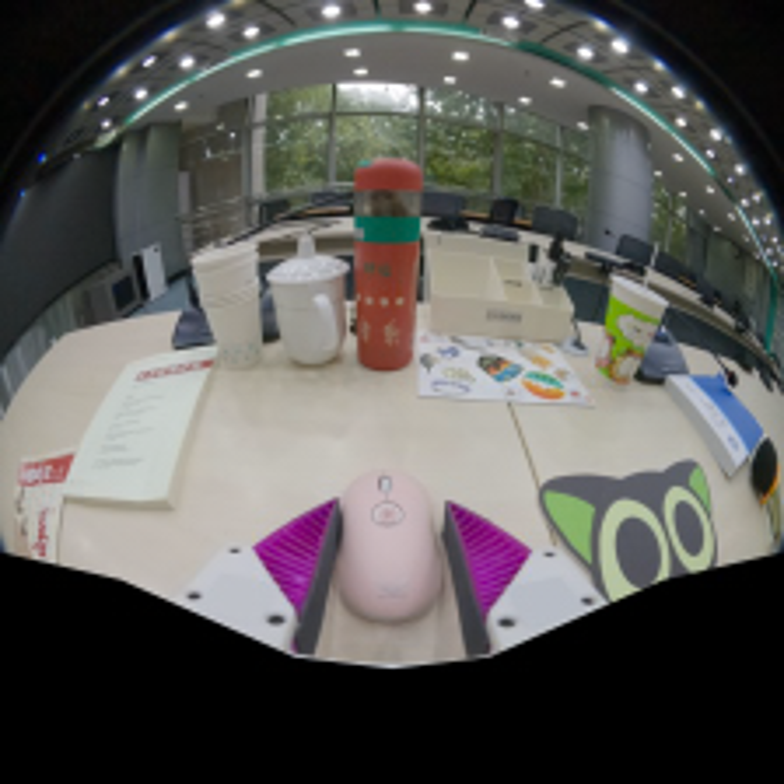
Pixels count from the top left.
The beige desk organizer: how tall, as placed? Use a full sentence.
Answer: As it sits, the beige desk organizer is 106mm tall.
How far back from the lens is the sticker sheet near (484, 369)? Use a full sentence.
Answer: The range from the camera to the sticker sheet near (484, 369) is 349mm.
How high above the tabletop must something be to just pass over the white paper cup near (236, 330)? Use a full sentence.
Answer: The top of the white paper cup near (236, 330) is 75mm above the tabletop.
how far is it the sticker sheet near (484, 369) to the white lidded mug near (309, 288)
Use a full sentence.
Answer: The Euclidean distance from the sticker sheet near (484, 369) to the white lidded mug near (309, 288) measures 214mm.
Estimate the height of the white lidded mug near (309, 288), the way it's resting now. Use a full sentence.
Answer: As it sits, the white lidded mug near (309, 288) is 121mm tall.
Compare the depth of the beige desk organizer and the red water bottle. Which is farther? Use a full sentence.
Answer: As for the beige desk organizer and the red water bottle, the farther away is the beige desk organizer.
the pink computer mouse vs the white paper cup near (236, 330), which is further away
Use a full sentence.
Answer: Of the pair the pink computer mouse and the white paper cup near (236, 330), the one farther out is the white paper cup.
